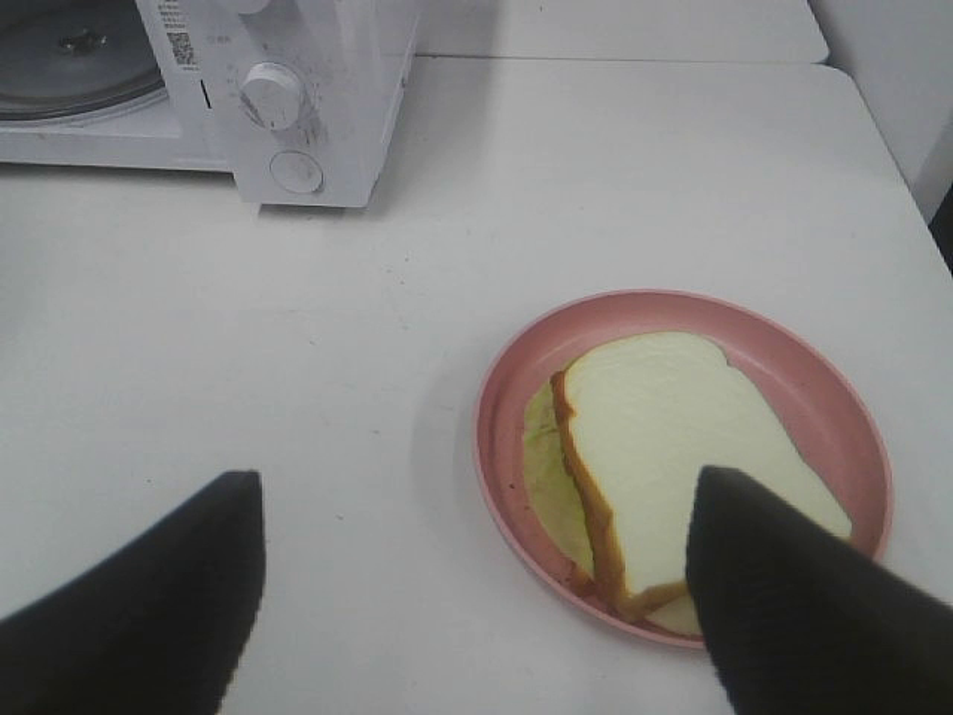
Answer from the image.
What's the left-right separation from the fingertips to the button @ (300, 175)?
A: left by 0.113 meters
B: right by 0.113 meters
=> A
The round pink plate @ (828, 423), relative to the gripper: left side or right side?
A: right
B: left
=> A
how far in front of the tool tip is the button @ (300, 175), along the approach
A: 1.708 meters
B: 0.420 meters
C: 0.847 meters
D: 0.208 meters
=> B
